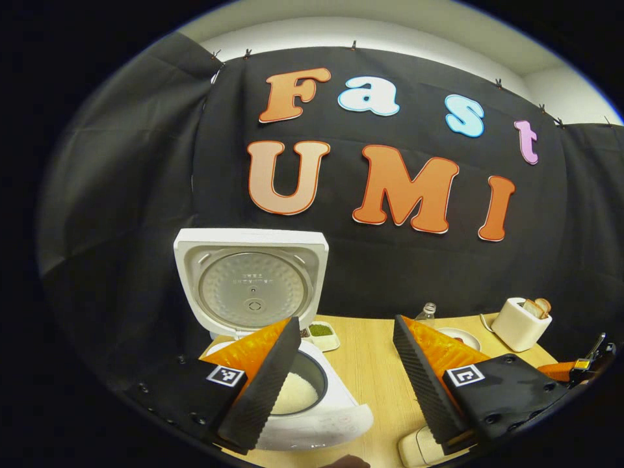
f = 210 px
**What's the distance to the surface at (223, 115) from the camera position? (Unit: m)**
about 0.734 m

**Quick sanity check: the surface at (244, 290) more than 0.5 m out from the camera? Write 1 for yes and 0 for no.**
0

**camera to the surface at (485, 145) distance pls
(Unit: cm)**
about 53.3 cm

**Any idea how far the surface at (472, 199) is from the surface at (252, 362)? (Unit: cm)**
about 83.5 cm

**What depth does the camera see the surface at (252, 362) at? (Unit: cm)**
about 8.9 cm

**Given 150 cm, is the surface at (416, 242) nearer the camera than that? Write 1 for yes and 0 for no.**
1

